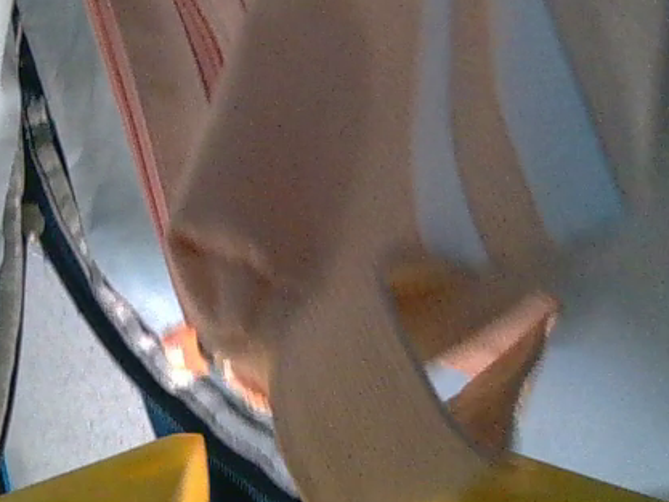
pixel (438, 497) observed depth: 8.0 cm
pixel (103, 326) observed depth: 20.8 cm
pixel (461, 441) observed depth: 7.5 cm
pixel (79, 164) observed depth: 21.3 cm
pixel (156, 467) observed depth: 7.9 cm
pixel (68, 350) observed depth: 42.6 cm
